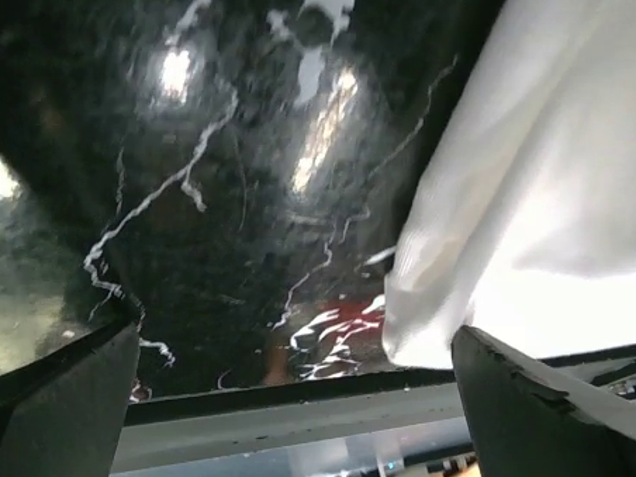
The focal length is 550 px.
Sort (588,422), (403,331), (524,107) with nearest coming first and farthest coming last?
(588,422)
(524,107)
(403,331)

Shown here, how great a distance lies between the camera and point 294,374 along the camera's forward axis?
0.236m

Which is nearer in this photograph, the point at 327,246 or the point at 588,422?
the point at 588,422

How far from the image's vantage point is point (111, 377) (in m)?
0.126

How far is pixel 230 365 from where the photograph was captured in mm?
204

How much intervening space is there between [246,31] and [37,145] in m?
0.037

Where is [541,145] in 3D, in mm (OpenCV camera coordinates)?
(44, -18, 111)

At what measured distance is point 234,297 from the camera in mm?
150

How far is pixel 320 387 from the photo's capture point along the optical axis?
28.2 centimetres

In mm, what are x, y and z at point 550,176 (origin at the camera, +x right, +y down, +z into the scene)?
(50, -13, 120)

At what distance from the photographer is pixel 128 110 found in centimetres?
8.1

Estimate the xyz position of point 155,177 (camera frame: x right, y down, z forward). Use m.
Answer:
(-0.029, -0.011, 0.097)

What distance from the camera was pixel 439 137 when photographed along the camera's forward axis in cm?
10.5

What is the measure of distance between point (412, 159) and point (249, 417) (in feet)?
0.709

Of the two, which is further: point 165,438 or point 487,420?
point 165,438

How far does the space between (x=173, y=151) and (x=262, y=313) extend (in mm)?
82

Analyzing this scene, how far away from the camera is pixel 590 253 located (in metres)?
0.141

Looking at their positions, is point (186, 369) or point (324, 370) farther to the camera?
point (324, 370)

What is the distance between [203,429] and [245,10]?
261 millimetres

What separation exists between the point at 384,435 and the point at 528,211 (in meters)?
0.374

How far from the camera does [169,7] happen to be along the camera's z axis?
6.8cm

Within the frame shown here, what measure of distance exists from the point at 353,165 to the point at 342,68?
26mm

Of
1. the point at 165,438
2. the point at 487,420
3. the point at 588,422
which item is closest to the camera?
the point at 588,422
